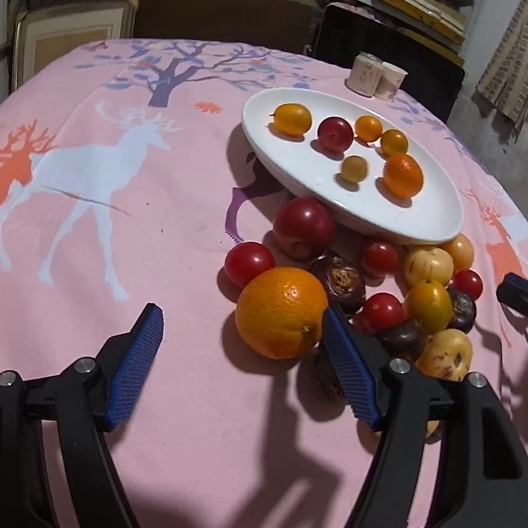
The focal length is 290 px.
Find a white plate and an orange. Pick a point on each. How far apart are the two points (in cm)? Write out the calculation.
White plate: at (434, 214), depth ≈ 25.5 cm
Orange: at (281, 307), depth ≈ 12.3 cm
Offset across the image ≈ 19.4 cm
Depth offset = 25.5 - 12.3 = 13.2 cm
Distance = √(offset across the image² + depth offset²) = √(19.4² + 13.2²) = 23.5 cm
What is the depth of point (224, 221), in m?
0.204
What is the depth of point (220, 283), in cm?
17.1
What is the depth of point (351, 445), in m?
0.115
